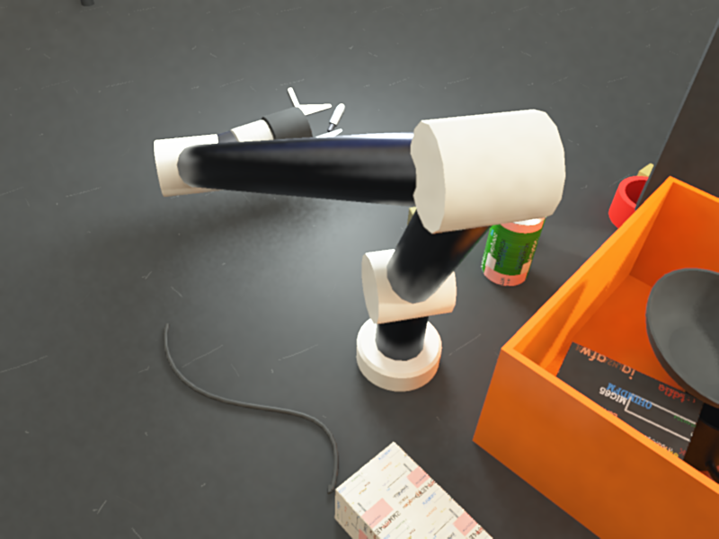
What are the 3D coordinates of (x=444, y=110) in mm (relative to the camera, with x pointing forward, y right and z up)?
(1224, 160, 299)

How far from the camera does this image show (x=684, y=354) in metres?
0.67

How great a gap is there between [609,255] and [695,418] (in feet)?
0.67

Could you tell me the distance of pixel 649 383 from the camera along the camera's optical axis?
64.4 centimetres

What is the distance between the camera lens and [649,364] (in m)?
0.82

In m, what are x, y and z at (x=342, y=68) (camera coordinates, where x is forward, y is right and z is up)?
(1.322, -0.034, 0.409)

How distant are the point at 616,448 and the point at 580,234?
48.0 centimetres

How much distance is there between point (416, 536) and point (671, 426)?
0.27 meters

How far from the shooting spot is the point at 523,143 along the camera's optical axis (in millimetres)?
431

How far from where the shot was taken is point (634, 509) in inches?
23.73

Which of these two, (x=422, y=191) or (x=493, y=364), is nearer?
(x=422, y=191)

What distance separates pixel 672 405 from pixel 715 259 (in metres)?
0.28

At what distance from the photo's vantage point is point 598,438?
58.7 centimetres

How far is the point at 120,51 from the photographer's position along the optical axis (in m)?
1.34

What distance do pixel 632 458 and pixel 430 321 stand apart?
339mm

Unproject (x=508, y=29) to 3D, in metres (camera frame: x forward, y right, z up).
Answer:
(1.477, 0.339, 0.547)

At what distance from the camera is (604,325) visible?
33.88 inches

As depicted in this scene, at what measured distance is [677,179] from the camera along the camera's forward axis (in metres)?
0.85

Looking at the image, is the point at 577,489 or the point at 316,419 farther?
the point at 316,419

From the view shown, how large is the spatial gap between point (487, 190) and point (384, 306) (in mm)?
271

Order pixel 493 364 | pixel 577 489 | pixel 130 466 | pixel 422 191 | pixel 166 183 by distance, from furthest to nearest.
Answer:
pixel 166 183 → pixel 493 364 → pixel 130 466 → pixel 577 489 → pixel 422 191

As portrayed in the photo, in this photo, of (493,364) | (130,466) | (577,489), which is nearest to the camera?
(577,489)
